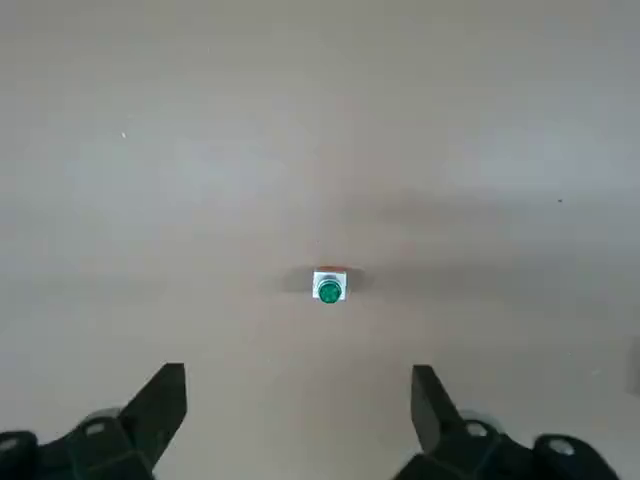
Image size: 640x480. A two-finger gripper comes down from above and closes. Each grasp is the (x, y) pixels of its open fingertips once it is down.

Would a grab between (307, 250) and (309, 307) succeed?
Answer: No

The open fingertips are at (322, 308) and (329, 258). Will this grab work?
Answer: Yes

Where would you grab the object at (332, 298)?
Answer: [[328, 311], [330, 255]]

